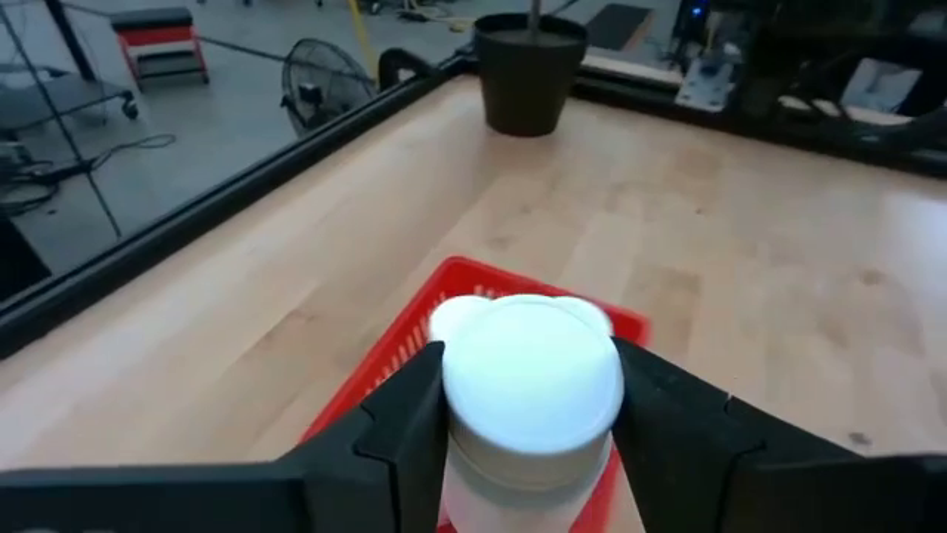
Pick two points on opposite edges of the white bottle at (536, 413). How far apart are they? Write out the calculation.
Actual size ≈ 3.0 cm
Edge pixels: (452, 413), (616, 413)
Size in pixels = 616 − 452 = 164 px
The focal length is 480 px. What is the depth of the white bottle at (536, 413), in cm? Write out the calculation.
Depth = focal length × actual size / size in pixels = 480 × 3.0 / 164 = 8.8 cm
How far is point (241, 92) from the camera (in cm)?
274.5
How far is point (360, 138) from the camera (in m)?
0.498
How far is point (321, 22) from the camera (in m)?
3.601
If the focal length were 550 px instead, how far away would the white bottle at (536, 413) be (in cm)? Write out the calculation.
Depth = focal length × actual size / size in pixels = 550 × 3.0 / 164 = 10.1 cm
